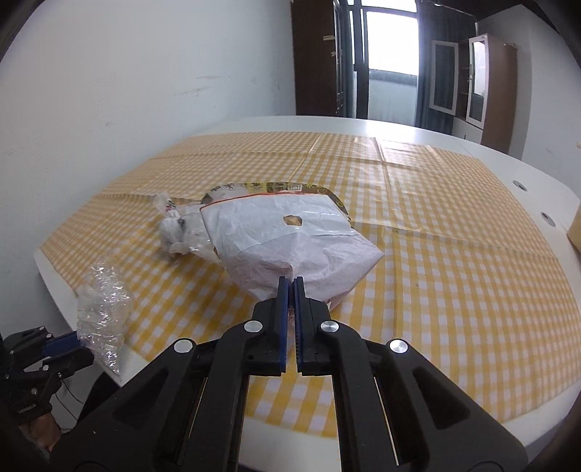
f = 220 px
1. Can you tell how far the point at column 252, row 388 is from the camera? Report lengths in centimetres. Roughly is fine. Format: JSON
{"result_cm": 15}
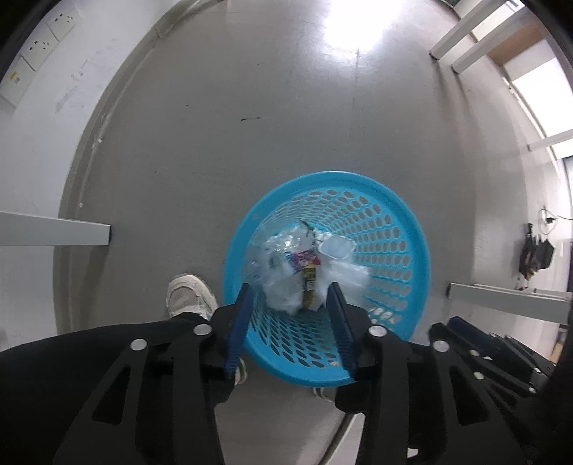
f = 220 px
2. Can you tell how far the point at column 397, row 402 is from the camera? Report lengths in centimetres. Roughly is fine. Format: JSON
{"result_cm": 4}
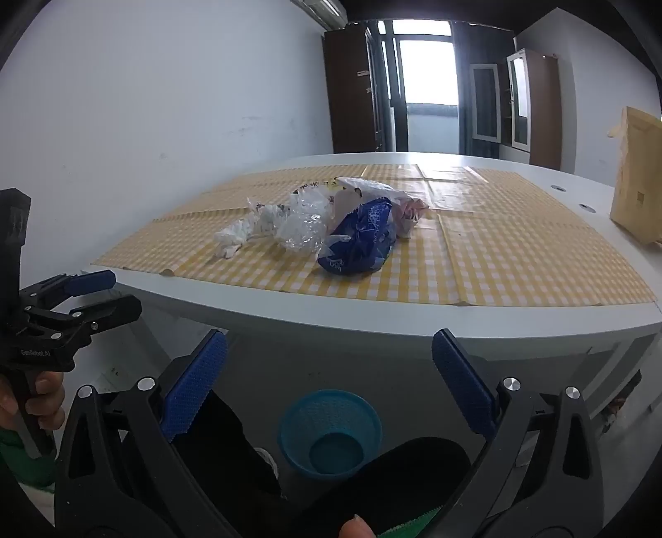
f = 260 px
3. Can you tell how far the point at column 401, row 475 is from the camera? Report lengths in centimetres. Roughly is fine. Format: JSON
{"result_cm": 24}
